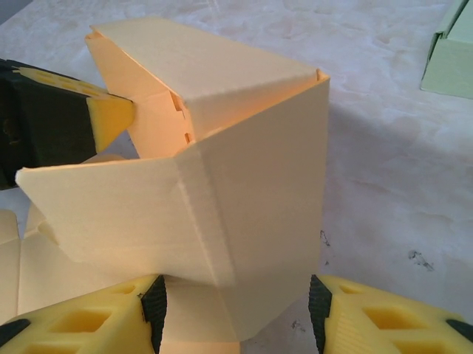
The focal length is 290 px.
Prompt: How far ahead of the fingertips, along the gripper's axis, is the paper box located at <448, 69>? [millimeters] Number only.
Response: 137

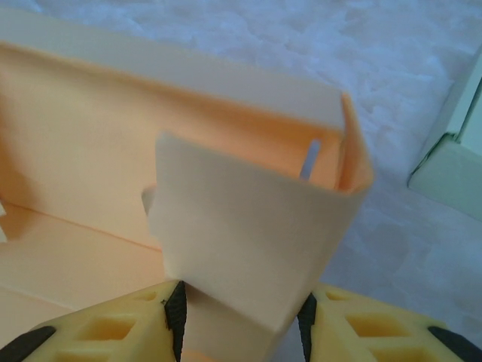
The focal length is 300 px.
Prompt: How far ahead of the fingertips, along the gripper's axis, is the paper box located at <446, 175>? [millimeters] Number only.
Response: 72

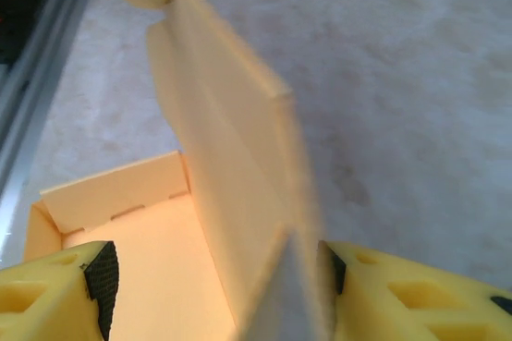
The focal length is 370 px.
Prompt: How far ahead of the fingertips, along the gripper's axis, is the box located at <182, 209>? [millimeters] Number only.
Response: 155

